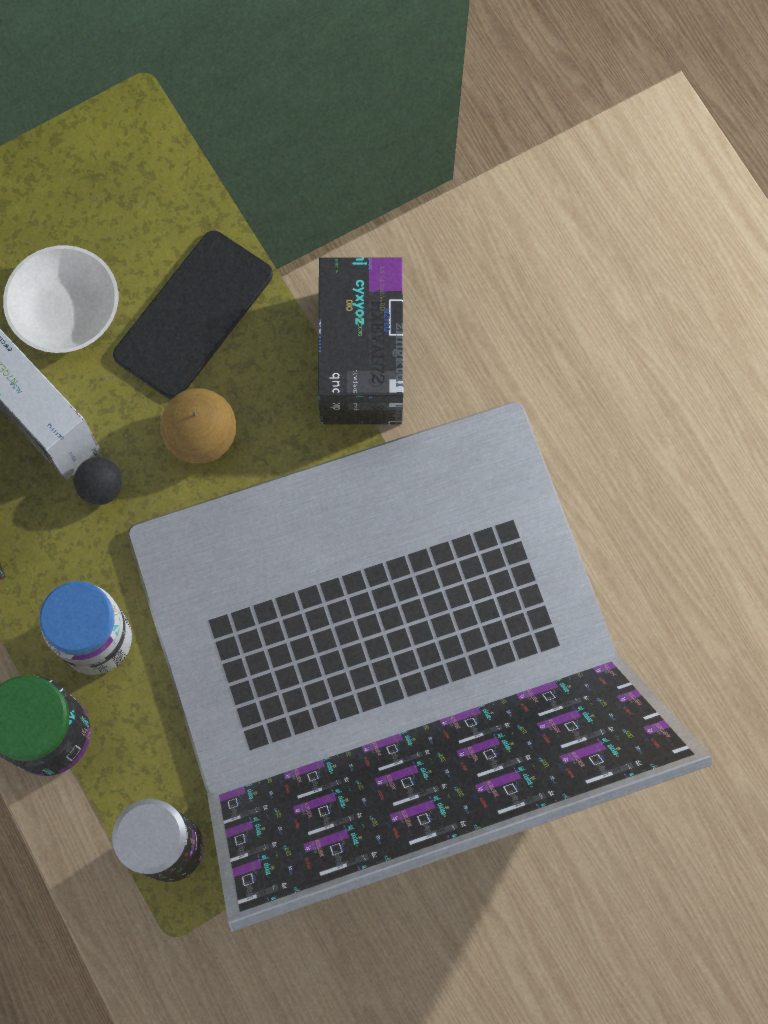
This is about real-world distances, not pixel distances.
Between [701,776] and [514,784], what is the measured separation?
222 mm

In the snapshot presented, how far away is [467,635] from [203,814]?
25.5cm

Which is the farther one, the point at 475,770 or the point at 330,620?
the point at 330,620

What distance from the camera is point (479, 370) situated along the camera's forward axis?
1441mm

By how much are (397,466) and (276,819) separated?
31.9cm

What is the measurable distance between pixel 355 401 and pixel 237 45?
2.008 ft

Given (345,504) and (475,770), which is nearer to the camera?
(475,770)

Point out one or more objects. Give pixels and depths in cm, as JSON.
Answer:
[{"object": "laptop", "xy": [394, 663], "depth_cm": 136.3}, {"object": "phone", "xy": [193, 314], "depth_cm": 144.4}]

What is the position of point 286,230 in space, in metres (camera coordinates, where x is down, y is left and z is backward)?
(-0.382, 0.132, -2.294)

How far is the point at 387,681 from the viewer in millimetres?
1359

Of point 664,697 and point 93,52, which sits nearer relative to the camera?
point 664,697

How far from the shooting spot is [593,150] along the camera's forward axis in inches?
58.83

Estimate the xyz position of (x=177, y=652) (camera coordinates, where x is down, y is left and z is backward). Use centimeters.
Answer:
(11.3, 16.7, -136.4)

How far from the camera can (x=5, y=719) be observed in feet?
4.142

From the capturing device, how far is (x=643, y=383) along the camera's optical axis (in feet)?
4.719

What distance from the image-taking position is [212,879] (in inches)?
52.36

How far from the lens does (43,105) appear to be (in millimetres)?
1714

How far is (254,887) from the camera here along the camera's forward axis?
3.828 ft
